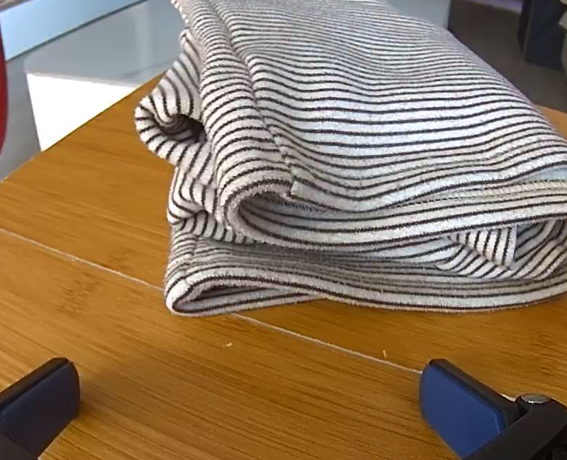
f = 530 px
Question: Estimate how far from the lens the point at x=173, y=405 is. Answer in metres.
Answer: 0.148 metres

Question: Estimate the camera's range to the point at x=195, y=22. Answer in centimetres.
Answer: 19.4 centimetres

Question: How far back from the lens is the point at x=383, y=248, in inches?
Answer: 7.0 inches

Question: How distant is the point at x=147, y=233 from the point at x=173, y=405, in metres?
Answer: 0.084 metres

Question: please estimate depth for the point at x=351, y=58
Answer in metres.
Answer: 0.193 metres

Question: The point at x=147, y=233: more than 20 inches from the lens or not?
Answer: no

